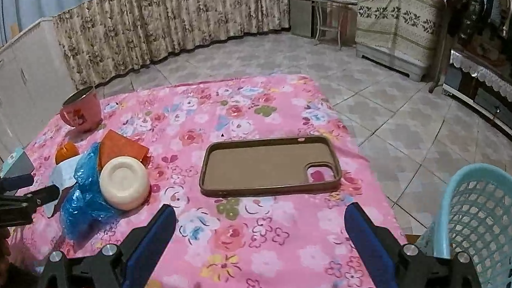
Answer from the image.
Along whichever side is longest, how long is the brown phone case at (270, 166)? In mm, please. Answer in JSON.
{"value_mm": 152}
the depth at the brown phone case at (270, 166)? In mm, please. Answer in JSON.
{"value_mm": 236}
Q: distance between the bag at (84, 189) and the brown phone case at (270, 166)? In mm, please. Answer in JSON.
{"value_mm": 211}
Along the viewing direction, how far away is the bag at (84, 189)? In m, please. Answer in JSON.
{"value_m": 0.175}
